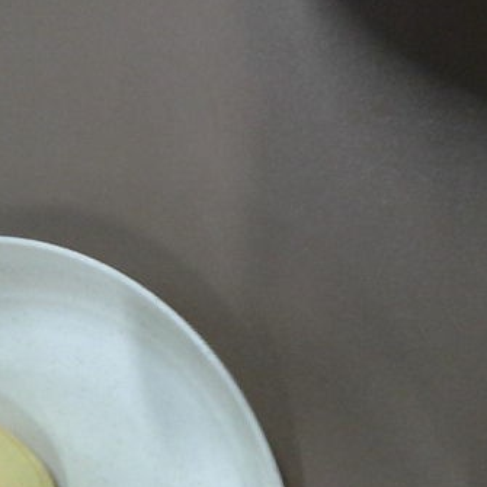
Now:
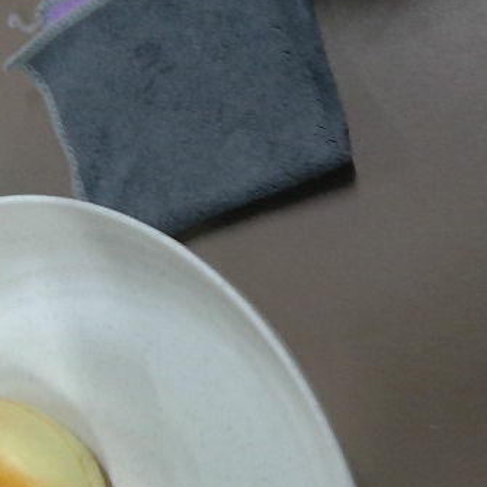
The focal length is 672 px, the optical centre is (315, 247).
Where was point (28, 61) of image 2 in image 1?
out of view
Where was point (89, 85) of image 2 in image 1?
out of view
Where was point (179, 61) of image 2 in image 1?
out of view
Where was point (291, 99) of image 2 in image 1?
out of view
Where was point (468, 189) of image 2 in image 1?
out of view
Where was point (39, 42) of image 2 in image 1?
out of view
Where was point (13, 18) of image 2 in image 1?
out of view
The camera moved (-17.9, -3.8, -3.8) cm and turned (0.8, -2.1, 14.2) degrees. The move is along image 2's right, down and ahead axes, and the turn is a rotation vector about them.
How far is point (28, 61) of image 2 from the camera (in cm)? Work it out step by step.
In image 1: out of view, so can't triangulate
Depth by eye: about 33.5 cm
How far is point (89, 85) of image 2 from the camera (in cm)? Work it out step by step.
In image 1: out of view, so can't triangulate
Depth by eye: about 32.0 cm
